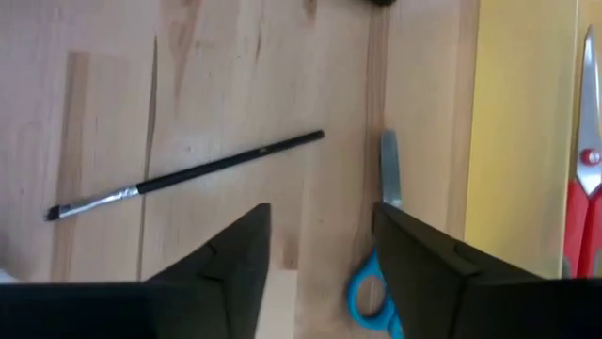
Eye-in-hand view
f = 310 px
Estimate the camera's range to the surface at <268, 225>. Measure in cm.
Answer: 9.3 cm.
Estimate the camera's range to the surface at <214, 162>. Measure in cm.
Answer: 16.8 cm.
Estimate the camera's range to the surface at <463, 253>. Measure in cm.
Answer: 7.0 cm.
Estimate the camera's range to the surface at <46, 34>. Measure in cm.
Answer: 15.9 cm.
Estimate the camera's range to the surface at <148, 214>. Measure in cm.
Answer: 16.5 cm.
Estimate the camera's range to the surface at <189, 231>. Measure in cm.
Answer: 16.7 cm.
